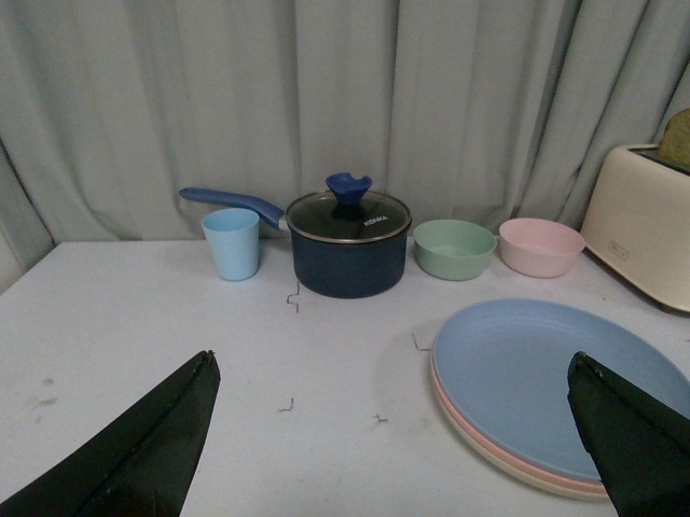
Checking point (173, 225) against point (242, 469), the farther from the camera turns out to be point (173, 225).
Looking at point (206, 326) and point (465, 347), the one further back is point (206, 326).
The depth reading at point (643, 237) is 56.0 centimeters.
